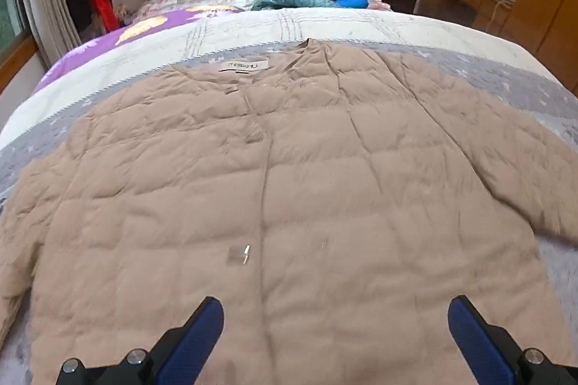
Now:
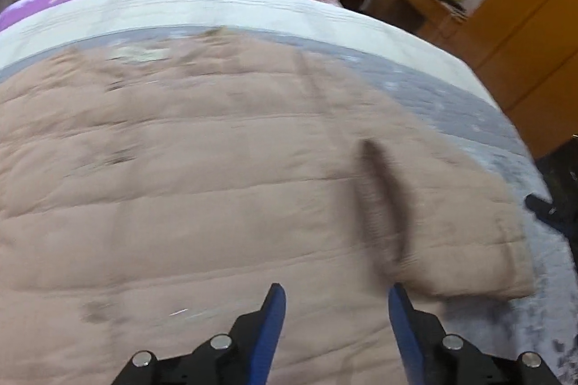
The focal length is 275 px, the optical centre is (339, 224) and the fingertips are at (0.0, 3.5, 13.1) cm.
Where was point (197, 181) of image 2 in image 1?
[325, 152]
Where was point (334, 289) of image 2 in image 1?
[451, 225]
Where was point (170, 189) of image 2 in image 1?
[302, 158]
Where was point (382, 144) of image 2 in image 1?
[467, 118]
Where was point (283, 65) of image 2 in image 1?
[370, 64]
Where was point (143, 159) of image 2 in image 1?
[273, 139]
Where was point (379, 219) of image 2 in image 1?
[479, 173]
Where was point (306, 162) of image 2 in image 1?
[412, 134]
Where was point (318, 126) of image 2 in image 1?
[415, 107]
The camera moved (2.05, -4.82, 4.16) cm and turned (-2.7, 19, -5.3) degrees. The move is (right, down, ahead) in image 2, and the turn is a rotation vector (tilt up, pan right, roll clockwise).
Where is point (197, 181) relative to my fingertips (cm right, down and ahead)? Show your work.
In image 1: (325, 152)
Lens distortion: large, but it mostly cancels out here
With the camera's turn undone = (325, 152) rotated by (2.7, -19, 5.3) degrees = (236, 127)
Disparity in y = 127 - 181 = -54 px
Pixels from centre = 127 - 224 = -97 px
Depth = (focal length × move down - pixels from centre × move ahead) / disparity = (275 × (-4.82) - (-97) × 4.16) / (-54) = (-1325.5 - (-403.52)) / (-54) = -921.98 / (-54) = 17.1 cm
Right of the camera ≈ -9.8 cm
Down from the camera ≈ -2.9 cm
Offset = (right, down, depth) - fingertips = (-9.8, -2.9, 17.1) - (0.0, 3.5, 13.1) = (-9.8, -6.4, 4.0) cm
Would the fingertips close on that exact spot? no
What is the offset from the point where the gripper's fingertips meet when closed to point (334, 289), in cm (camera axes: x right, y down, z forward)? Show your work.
In image 1: (451, 225)
Lens distortion: small
With the camera's turn undone = (451, 225) rotated by (2.7, -19, 5.3) degrees = (354, 218)
Disparity in y = 218 - 289 = -71 px
Pixels from centre = 218 - 224 = -6 px
Depth = (focal length × move down - pixels from centre × move ahead) / disparity = (275 × (-4.82) - (-6) × 4.16) / (-71) = (-1325.5 - (-24.96)) / (-71) = -1300.54 / (-71) = 18.3 cm
Right of the camera = (x - centre x) × depth / focal length = (334 - 339) × 18.3 / 275 = -0.3 cm
Down from the camera = (y - centre y) × depth / focal length = (289 - 224) × 18.3 / 275 = 4.3 cm
Offset = (right, down, depth) - fingertips = (-0.3, 4.3, 18.3) - (0.0, 3.5, 13.1) = (-0.3, 0.8, 5.2) cm
Would the fingertips close on that exact spot? no
